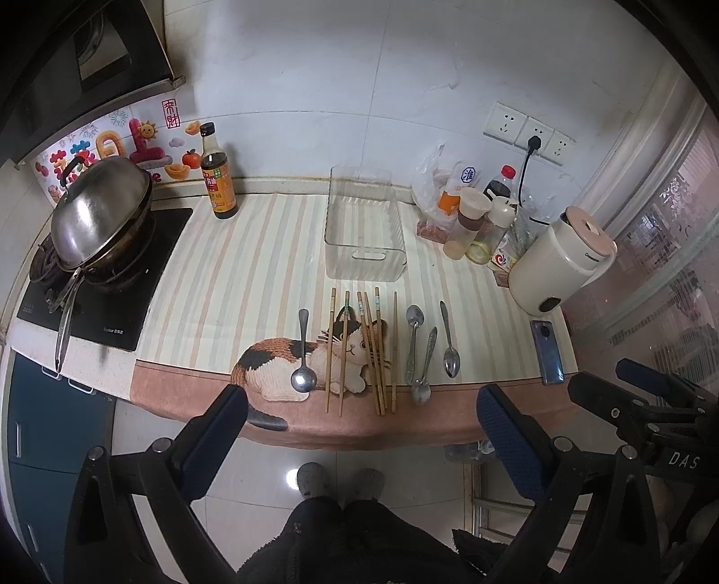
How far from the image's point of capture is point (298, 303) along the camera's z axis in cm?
50.1

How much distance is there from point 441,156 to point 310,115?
31.3 centimetres

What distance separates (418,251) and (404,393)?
0.319 m

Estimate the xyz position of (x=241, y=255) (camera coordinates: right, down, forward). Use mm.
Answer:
(-252, -104, 539)

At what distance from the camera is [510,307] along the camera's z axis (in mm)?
562

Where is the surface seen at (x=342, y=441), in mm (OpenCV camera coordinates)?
(-31, 232, 421)

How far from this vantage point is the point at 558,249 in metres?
0.425

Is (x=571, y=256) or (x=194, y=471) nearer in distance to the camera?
(x=194, y=471)

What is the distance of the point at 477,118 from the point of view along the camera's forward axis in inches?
18.14

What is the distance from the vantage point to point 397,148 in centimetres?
55.5

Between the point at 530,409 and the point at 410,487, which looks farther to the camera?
the point at 410,487

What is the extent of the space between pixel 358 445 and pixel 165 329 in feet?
1.397

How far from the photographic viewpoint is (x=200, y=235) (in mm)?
551

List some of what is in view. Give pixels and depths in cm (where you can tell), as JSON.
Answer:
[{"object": "soy sauce bottle", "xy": [218, 178], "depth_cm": 48.4}, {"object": "striped cloth", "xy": [252, 279], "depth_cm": 51.4}, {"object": "white kettle", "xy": [560, 263], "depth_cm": 42.9}, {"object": "blue phone", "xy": [548, 346], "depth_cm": 51.7}, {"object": "empty clear plastic bin", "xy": [365, 231]}, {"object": "stove", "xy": [123, 311]}]

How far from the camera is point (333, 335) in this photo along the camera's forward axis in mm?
480

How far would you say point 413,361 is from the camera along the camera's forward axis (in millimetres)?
468

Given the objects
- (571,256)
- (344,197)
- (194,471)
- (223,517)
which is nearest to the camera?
(194,471)

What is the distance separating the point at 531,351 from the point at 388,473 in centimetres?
82.7
